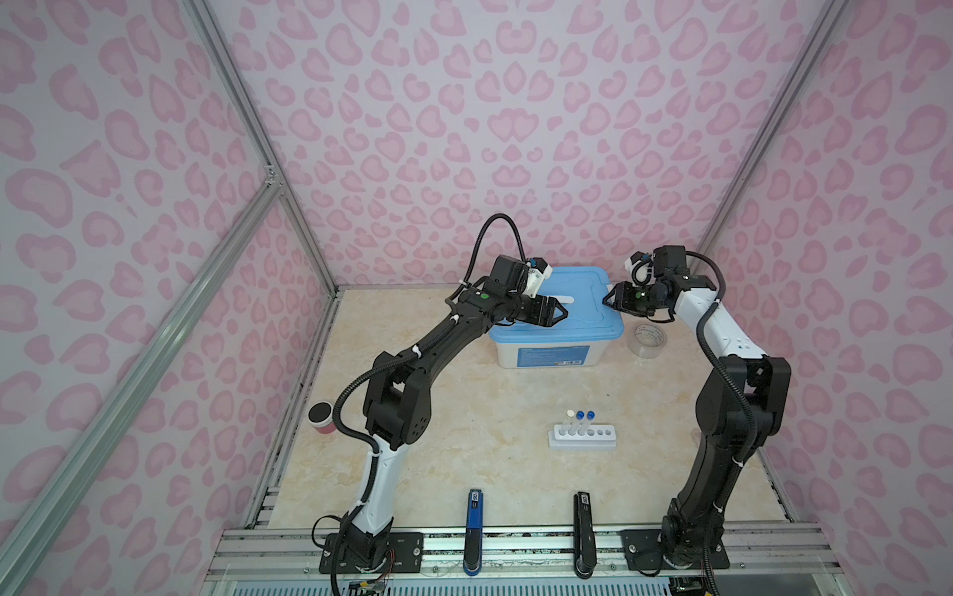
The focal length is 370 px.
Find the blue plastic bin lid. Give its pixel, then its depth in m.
(581, 290), 0.966 m
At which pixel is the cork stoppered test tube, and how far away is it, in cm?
(570, 413), 76.9 cm
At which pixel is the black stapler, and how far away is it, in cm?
(584, 550), 69.8 cm
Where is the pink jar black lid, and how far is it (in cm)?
(319, 415), 88.5 cm
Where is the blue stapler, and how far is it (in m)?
(473, 547), 0.709 m
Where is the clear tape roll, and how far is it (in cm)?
(647, 341), 108.1 cm
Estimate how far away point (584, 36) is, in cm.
76.3
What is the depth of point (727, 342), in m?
0.56
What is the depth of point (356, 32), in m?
0.75
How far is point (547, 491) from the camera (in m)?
0.82
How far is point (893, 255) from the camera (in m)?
0.64
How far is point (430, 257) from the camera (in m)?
1.18
